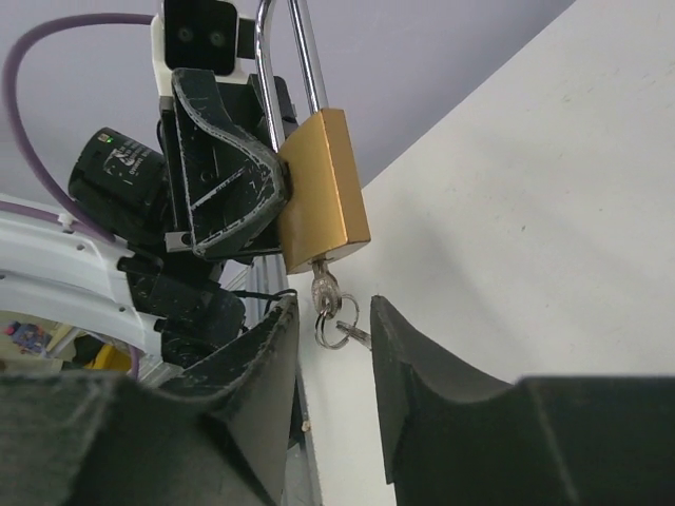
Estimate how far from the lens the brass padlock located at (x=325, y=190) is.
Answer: roughly 130mm
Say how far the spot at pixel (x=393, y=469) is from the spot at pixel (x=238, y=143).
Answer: roughly 138mm
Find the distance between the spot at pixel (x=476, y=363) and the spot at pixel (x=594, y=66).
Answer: roughly 361mm
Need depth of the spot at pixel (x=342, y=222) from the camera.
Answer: roughly 124mm
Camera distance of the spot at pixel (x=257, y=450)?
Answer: roughly 66mm
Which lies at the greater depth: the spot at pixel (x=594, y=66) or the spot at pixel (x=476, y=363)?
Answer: the spot at pixel (x=594, y=66)
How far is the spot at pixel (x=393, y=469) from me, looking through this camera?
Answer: roughly 80mm
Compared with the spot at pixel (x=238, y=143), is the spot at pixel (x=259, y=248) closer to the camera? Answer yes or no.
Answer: no
